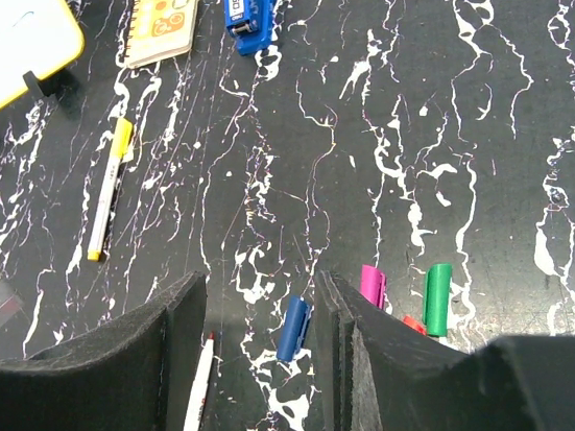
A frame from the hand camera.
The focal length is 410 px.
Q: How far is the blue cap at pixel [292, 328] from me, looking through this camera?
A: Close to 0.262 meters.
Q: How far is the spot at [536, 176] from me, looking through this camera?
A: Close to 0.247 meters.
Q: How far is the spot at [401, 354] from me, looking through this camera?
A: Close to 0.071 meters.
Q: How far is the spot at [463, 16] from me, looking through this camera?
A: Close to 0.304 meters.
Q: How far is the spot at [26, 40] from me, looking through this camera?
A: Close to 0.447 meters.
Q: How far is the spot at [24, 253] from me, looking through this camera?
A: Close to 0.404 meters.
